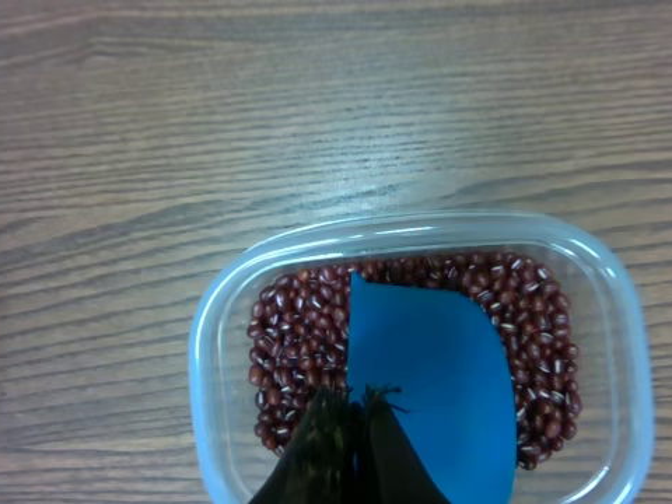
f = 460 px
**How much distance separates the camera from the point at <265, 440> in m?**
~0.190m

**What is the true 3D distance from the point at <611, 171> to the point at <104, 35> in m?**
~0.269m

**Depth of the point at <104, 35> from the viewer in m?**
~0.242m

**I want to know how far the point at <371, 59> is from the camera. In m, please.**
~0.229m

